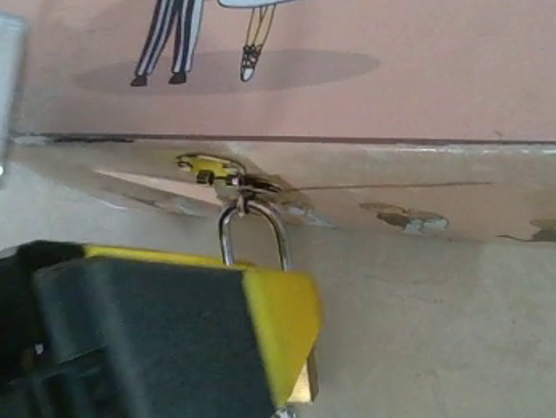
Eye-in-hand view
Question: Between point (x=361, y=410) and point (x=233, y=151), what's closest to the camera?
Answer: point (x=233, y=151)

Question: distance point (x=465, y=241) and point (x=359, y=345)
(in millimeters)
Answer: 51

Question: Which object lies further away from the lens, point (x=359, y=345) or point (x=180, y=329)?
Answer: point (x=359, y=345)

Question: At what distance from the camera does point (x=327, y=64) appear? (in millimeters)
Answer: 158

